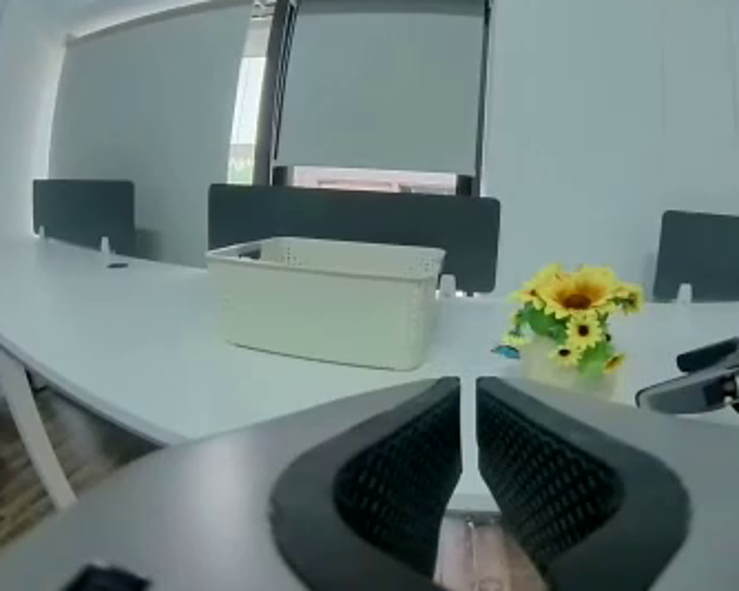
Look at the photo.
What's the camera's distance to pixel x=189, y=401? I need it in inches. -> About 16.2 inches
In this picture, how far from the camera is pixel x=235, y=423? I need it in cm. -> About 38.3 centimeters
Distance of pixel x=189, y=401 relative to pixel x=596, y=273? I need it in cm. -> About 51.7 centimeters
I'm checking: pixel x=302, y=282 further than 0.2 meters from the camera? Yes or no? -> Yes
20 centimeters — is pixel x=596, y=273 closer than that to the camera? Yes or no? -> No
